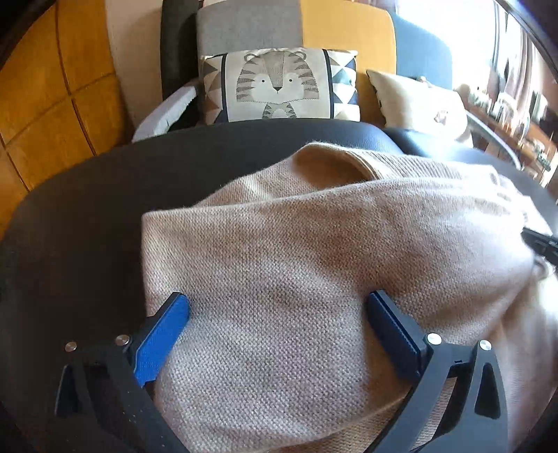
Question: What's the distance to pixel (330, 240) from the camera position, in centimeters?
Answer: 12.2 centimeters, roughly.

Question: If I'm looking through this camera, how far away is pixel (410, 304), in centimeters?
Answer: Somewhere near 9.7 centimeters.

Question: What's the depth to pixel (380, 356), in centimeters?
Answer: Roughly 8.4 centimeters.

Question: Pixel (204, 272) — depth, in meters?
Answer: Pixel (204, 272) sits about 0.114 meters away.

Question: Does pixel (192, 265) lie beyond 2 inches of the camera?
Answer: yes

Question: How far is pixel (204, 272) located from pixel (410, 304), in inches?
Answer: roughly 4.6 inches

